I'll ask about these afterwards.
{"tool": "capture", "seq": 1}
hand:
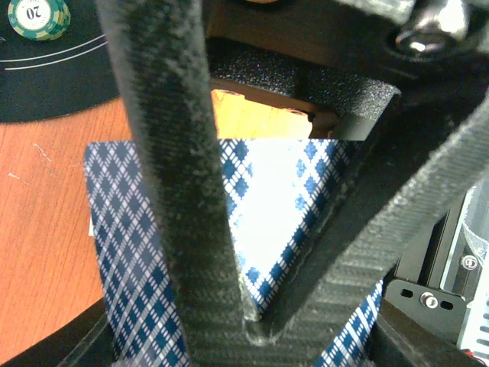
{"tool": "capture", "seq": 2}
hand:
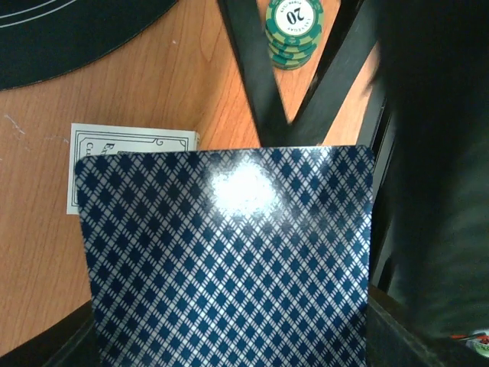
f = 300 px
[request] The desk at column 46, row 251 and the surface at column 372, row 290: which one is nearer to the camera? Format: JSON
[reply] {"result": "surface at column 372, row 290"}
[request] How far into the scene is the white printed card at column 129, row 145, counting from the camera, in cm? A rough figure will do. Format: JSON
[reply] {"result_cm": 21}
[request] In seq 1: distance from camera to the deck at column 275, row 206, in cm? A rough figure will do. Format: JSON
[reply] {"result_cm": 5}
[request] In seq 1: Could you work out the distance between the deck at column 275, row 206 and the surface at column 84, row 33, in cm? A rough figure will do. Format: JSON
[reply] {"result_cm": 27}
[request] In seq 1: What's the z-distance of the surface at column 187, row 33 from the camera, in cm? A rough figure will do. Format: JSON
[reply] {"result_cm": 3}
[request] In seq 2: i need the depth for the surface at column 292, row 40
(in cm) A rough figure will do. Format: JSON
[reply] {"result_cm": 20}
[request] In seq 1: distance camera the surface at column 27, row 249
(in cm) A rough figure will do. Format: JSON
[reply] {"result_cm": 25}
